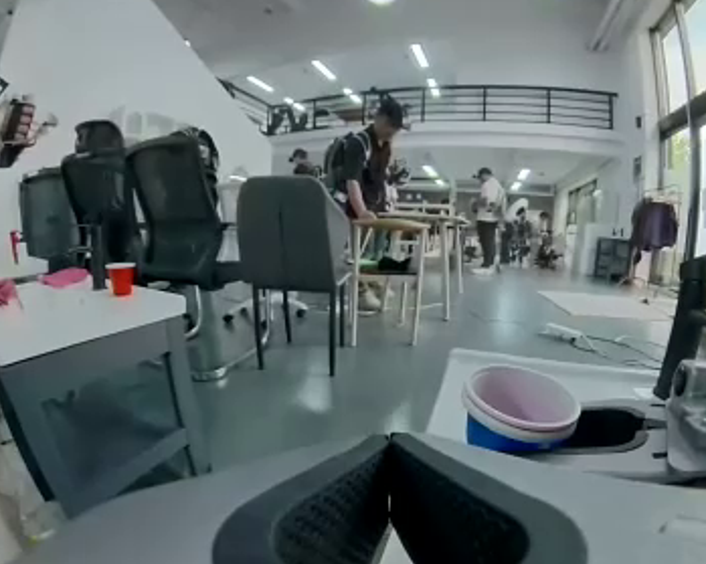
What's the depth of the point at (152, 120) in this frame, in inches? Maybe 111 inches.
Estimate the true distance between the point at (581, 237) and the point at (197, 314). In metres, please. Around 5.82 metres, point to point.
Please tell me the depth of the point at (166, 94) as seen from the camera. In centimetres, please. Maybe 293 centimetres.
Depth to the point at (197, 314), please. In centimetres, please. Approximately 171 centimetres.
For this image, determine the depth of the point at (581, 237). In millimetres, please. About 4544 millimetres from the camera.
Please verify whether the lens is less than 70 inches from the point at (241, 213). Yes
